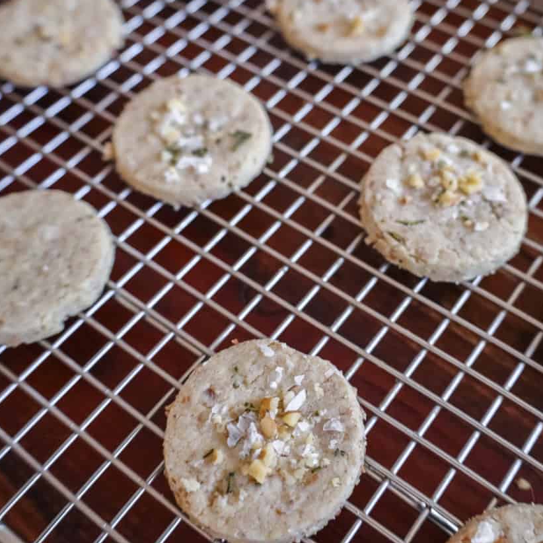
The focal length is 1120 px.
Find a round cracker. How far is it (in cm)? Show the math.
Position in the image: (263, 444)
Opposite edges: (209, 534), (316, 357)
Span in the image = sqrt((316 - 209)^2 + (534 - 357)^2) = 207 px
Physical span: about 4.5 cm
Depth = focal length * physical span / span in the image = 1120 * 4.5 / 207 = 24.3 cm
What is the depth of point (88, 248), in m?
0.277
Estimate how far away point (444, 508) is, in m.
0.245
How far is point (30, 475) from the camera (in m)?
0.250
